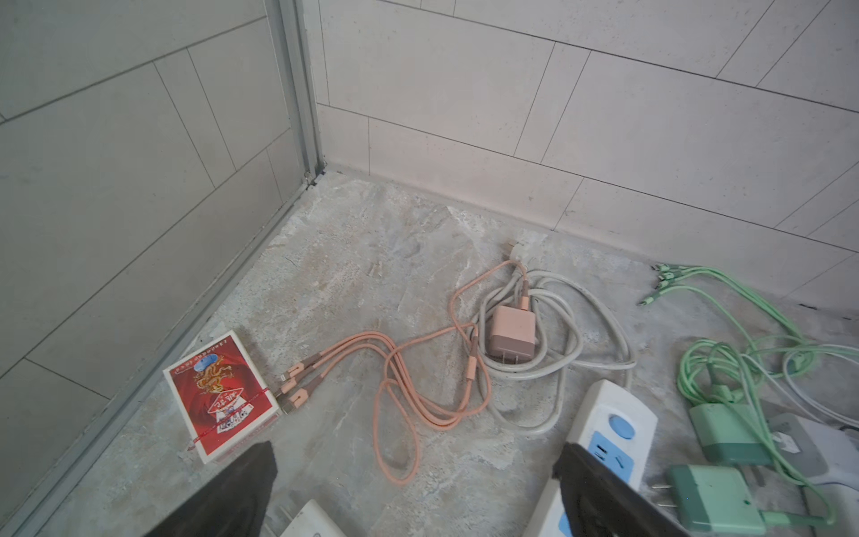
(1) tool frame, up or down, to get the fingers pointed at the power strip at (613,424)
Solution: Down.
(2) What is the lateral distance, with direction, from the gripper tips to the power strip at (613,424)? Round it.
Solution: Right by 0.16 m.
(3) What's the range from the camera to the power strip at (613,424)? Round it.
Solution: 0.25 m.
